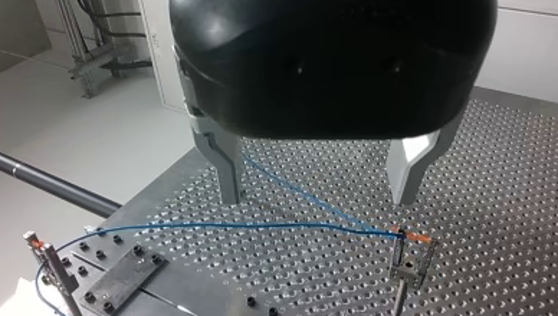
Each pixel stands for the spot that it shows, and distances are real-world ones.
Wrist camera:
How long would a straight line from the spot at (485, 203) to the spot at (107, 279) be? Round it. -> 53cm
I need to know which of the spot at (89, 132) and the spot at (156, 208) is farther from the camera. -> the spot at (89, 132)
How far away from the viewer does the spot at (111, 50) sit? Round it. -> 225cm
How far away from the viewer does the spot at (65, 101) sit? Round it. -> 222cm
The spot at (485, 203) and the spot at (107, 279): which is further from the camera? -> the spot at (485, 203)
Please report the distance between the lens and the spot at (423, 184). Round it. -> 67cm
